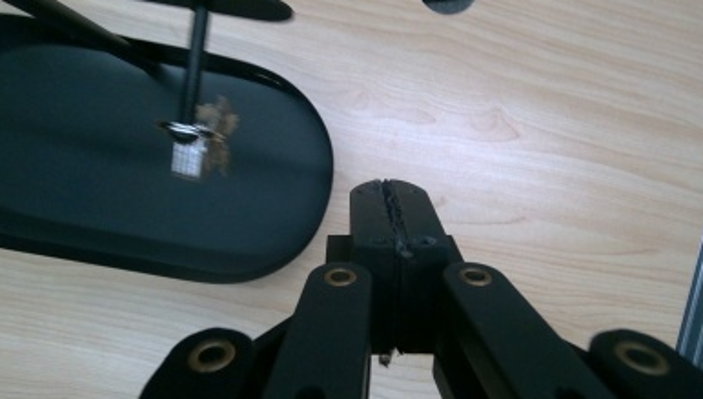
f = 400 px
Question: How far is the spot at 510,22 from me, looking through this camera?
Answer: 30.0 cm

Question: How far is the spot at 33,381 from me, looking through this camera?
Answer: 29.3 cm

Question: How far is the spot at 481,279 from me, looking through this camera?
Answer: 7.7 cm

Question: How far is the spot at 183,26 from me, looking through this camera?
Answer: 28.8 cm

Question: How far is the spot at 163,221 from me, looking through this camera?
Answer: 29.2 cm

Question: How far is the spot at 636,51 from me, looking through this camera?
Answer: 30.6 cm

